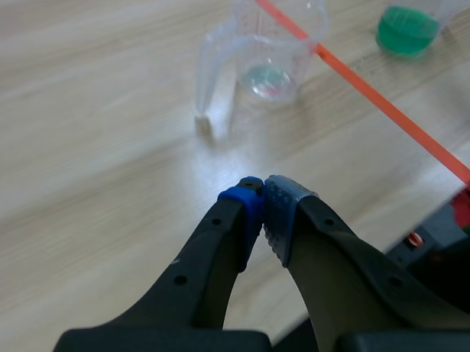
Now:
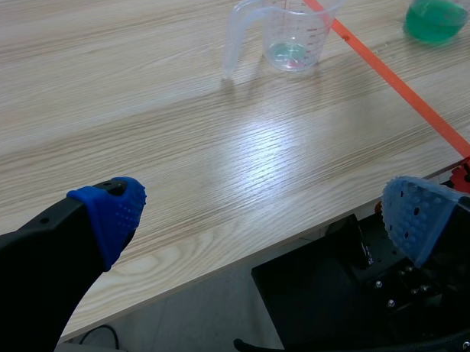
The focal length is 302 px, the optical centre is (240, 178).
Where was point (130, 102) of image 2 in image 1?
[87, 159]
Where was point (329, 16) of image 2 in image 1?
[313, 43]
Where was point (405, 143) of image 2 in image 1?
[405, 174]
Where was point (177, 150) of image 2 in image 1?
[157, 217]
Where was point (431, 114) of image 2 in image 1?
[423, 137]
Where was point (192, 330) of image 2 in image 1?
out of view
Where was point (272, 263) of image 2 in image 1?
hidden
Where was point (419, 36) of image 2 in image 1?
[394, 49]
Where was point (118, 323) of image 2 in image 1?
out of view
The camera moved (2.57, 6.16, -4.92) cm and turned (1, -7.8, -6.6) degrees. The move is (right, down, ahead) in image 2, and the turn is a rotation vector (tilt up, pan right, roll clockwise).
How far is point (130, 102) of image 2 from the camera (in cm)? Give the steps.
In image 1: (87, 159)
Lens distortion: small
Corrected for the turn = (87, 159) rotated by (-1, 7.8, 6.6) degrees = (138, 151)
Disparity in y = 151 - 102 = 49 px
Pixels from centre = 151 - 178 = -27 px
Depth = (focal length * move down - pixels from centre * move ahead) / disparity = (302 * 6.16 - (-27) * (-4.92)) / 49 = (1860.32 - 132.84) / 49 = 1727.48 / 49 = 35.3 cm
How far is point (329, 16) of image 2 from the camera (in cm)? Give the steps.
In image 1: (313, 43)
Lens distortion: small
Corrected for the turn = (313, 43) rotated by (-1, 7.8, 6.6) degrees = (373, 55)
Disparity in x = 373 - 329 = 44 px
Pixels from centre = 373 - 240 = 133 px
Depth = (focal length * move right - pixels from centre * move ahead) / disparity = (302 * 2.57 - 133 * (-4.92)) / 44 = (776.14 - (-654.36)) / 44 = 1430.5 / 44 = 32.5 cm
